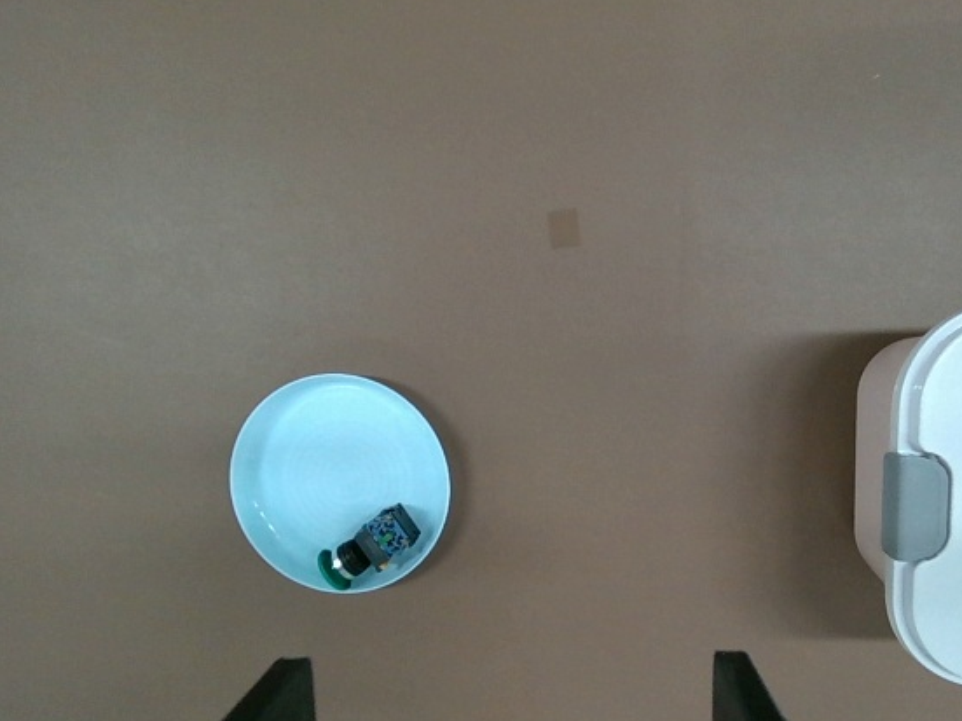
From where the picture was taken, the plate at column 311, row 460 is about 571mm away.
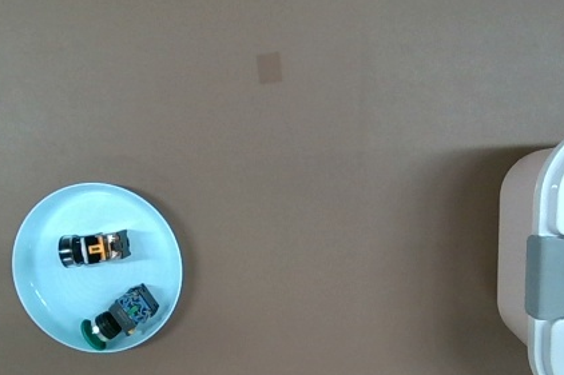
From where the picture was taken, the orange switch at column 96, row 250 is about 528mm away.
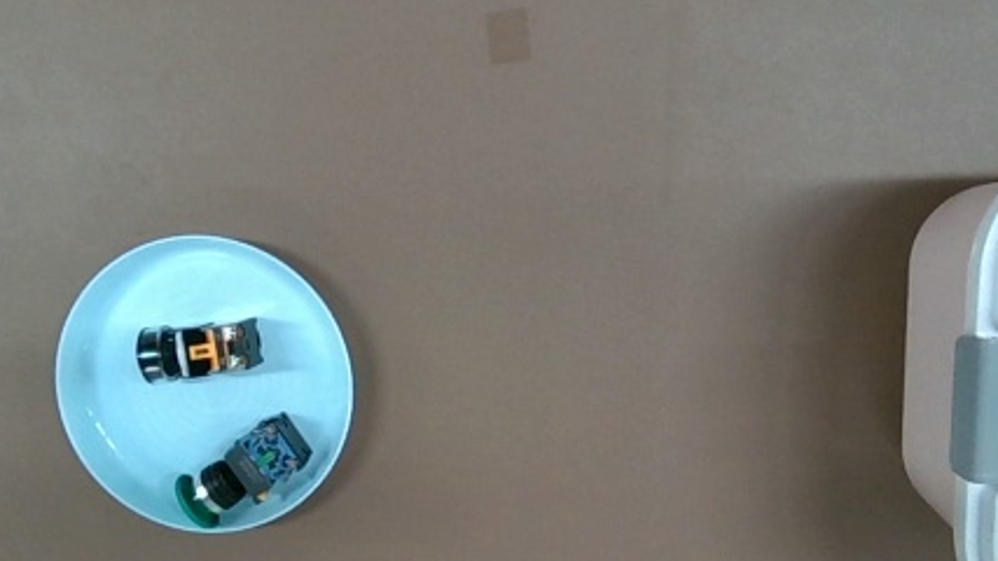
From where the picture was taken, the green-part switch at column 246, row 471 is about 544mm away.
